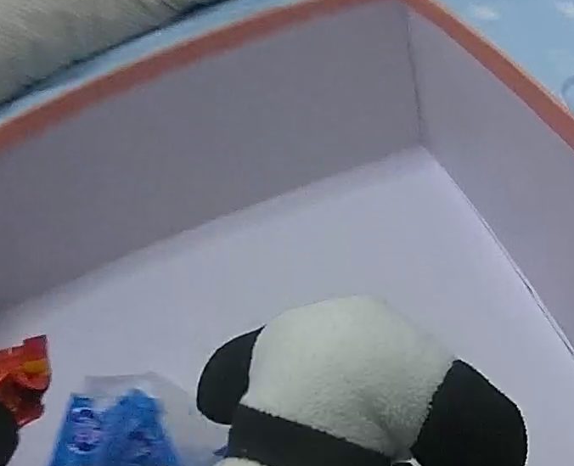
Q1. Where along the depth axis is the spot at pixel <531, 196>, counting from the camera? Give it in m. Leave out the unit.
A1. 0.256

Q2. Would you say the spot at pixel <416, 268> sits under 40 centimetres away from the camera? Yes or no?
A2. Yes.

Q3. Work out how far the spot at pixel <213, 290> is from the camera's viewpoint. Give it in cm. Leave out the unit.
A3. 34.6

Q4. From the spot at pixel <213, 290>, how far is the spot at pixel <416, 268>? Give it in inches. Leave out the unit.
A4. 4.4

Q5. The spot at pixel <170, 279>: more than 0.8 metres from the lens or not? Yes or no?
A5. No.

